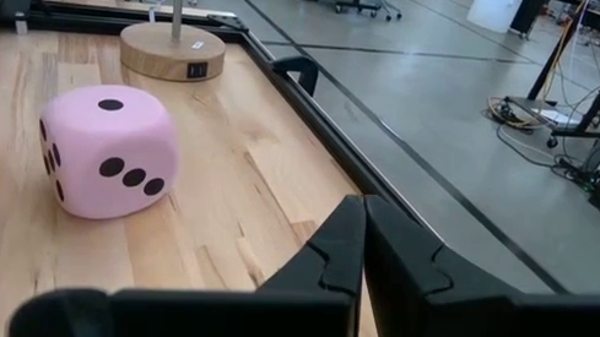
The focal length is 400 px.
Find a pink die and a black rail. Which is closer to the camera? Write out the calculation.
Pink die: pixel (107, 151), depth ≈ 27.0 cm
Black rail: pixel (328, 134), depth ≈ 48.2 cm
Compare the depths: 27.0 < 48.2
Closer to the camera: pink die
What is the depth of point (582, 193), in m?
2.474
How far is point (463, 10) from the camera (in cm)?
565.2
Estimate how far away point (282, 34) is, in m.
3.584
